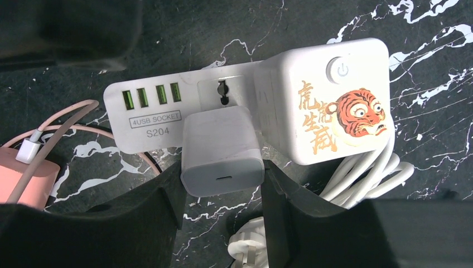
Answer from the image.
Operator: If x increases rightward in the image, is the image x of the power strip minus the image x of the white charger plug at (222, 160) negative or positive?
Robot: negative
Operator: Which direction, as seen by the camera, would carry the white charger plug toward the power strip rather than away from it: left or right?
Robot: left
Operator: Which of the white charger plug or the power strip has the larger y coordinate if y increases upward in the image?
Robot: the power strip
